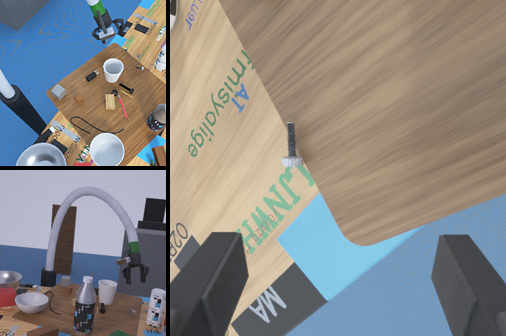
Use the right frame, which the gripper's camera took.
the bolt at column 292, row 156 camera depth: 7.3 inches
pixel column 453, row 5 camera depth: 5.4 inches
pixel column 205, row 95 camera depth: 8.7 inches
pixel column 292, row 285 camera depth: 8.5 inches
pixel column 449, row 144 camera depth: 5.9 inches
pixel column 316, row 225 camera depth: 7.8 inches
